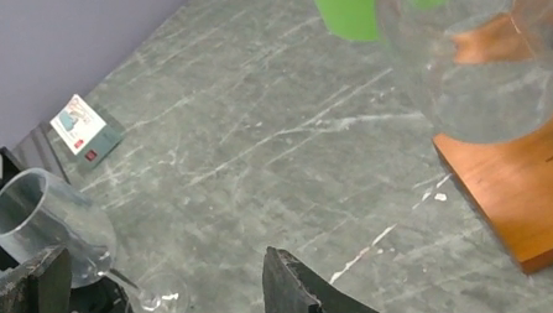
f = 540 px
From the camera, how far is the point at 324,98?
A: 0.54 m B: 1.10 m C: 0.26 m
A
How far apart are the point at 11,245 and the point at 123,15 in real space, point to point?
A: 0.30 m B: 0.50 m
B
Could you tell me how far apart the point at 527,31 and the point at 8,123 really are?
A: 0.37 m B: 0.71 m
B
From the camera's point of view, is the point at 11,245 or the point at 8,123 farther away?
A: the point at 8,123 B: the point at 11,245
A
